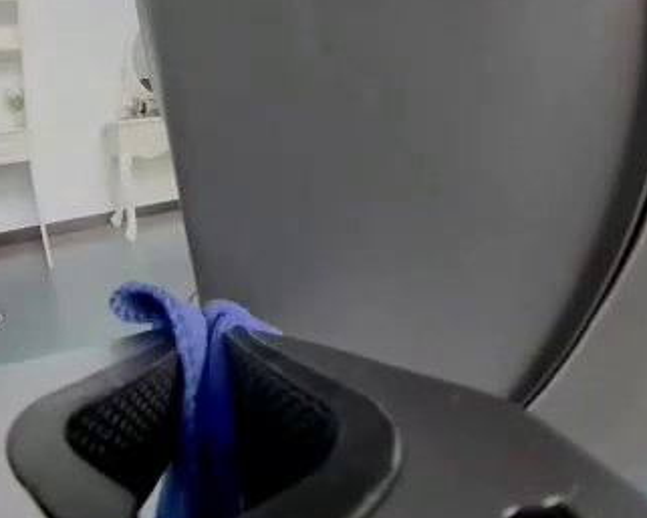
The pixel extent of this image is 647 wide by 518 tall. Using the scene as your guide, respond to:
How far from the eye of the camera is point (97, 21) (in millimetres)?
1239

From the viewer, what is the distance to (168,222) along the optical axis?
1.989 meters

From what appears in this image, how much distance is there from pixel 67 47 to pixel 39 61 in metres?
0.224

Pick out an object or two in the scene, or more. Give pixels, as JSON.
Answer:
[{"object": "blue cloth", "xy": [190, 458]}]

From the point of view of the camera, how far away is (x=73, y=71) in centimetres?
125.3

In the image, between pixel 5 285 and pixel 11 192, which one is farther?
pixel 11 192

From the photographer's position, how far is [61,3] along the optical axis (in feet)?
3.243

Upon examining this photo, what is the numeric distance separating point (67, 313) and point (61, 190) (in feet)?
3.676

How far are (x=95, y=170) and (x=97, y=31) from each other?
40.54 inches

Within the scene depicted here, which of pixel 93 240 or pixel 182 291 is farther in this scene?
pixel 93 240

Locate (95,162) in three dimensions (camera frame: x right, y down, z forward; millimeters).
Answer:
(-1549, -620, 1616)

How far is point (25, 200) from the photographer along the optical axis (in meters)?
1.313

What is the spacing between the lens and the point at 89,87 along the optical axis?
4.549 ft

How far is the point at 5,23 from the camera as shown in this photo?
0.786 metres

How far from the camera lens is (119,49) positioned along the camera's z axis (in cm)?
145.1

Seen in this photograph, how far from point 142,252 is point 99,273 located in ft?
0.969

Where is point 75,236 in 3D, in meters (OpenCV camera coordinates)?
(-1.603, -0.067, 1.568)
